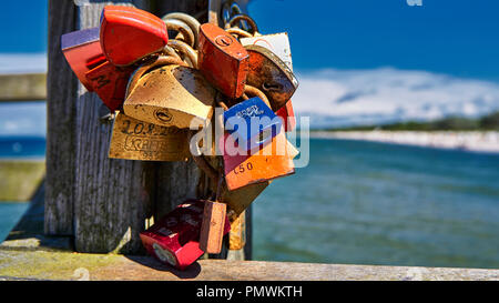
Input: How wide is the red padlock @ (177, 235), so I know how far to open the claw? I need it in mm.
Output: Roughly 44 mm
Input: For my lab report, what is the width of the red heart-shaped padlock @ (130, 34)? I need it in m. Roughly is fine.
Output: Roughly 0.04 m
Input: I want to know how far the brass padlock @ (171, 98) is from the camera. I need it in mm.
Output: Roughly 293 mm
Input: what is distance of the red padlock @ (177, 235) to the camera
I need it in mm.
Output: Roughly 327 mm
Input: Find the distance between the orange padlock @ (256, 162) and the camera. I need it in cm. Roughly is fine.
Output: Roughly 30 cm
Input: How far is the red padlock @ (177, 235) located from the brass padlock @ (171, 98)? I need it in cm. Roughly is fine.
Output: Roughly 9 cm
